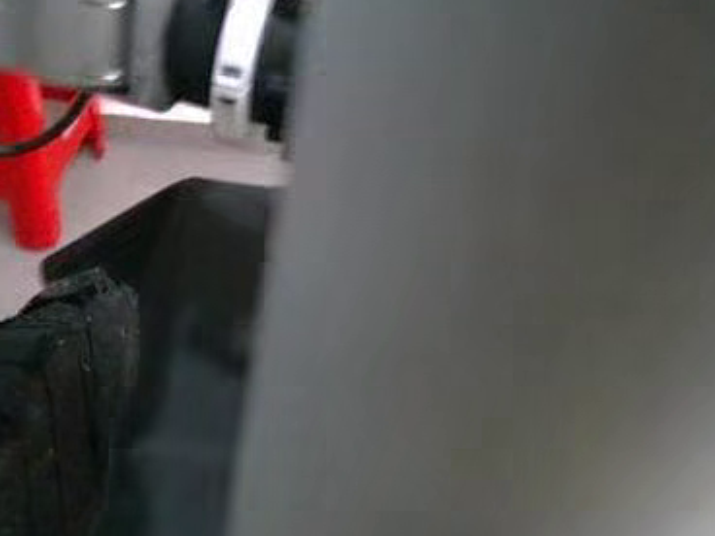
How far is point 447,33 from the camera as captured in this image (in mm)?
38

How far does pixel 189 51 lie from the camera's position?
240 millimetres

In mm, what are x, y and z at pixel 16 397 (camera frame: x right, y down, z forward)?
(-31, 12, 70)

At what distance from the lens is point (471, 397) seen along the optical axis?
4.8 cm

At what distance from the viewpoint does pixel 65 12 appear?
0.759 ft

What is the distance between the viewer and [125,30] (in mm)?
237

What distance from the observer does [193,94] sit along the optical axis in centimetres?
25.2

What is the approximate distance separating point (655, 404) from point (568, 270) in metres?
0.011

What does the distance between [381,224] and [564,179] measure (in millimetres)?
10

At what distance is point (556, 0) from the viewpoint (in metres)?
0.036

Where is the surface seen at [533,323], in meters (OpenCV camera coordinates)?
(0.010, 0.003, 0.045)

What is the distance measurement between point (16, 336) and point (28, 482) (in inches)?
0.60

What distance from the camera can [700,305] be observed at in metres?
0.043

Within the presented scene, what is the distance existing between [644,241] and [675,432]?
0.046ft

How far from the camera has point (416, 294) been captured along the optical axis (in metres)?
0.045

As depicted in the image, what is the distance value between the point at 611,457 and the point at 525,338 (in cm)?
1.1

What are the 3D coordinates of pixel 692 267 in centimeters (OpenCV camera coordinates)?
(1.8, 0.0, 4.2)
